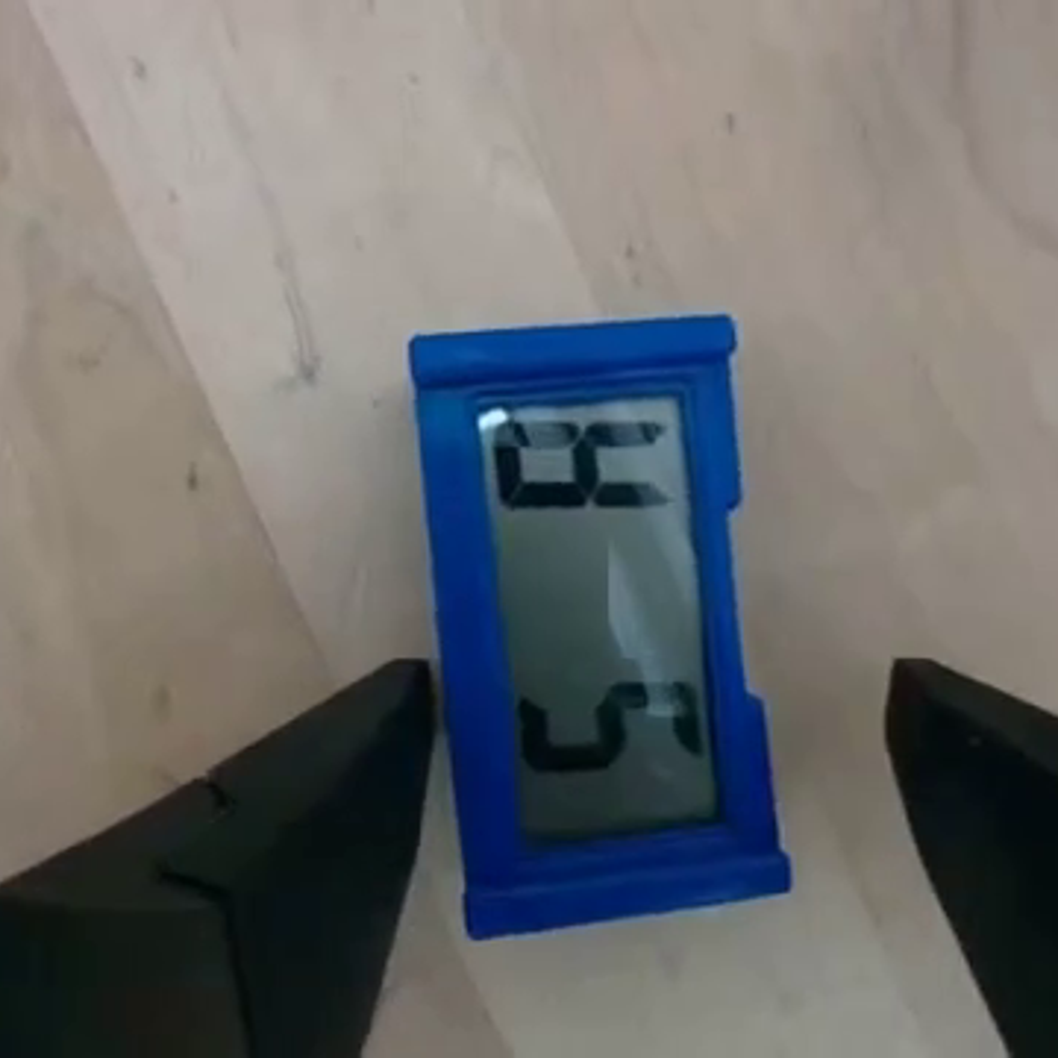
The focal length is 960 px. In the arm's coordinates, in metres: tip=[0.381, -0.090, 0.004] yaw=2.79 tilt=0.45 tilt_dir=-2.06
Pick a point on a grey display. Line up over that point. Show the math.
Grey display: pixel (583, 459)
Going straight down, the gripper lands at: (657, 695)
Error right in the image ≈ -0.010 m
Error up in the image ≈ 0.024 m
Image right, in the arm's axes = (cos(yaw), sin(yaw)) = (cos(2.79), sin(2.79)) = (-0.939, 0.344)
Image up, in the arm's axes = (-sin(yaw), cos(yaw)) = (-0.344, -0.939)
Move = error right · image right + error up · image up = -0.010 · (-0.939, 0.344) + 0.024 · (-0.344, -0.939) = (0.001, -0.026) m
Target = tip + move = (0.381, -0.090) + (0.001, -0.026) = (0.382, -0.116) m
Length of the move = √(0.001² + (-0.026)²) = 0.026 m
Lined up before the move (within 0.02 m)? 0.026 ≥ 0.02, so no
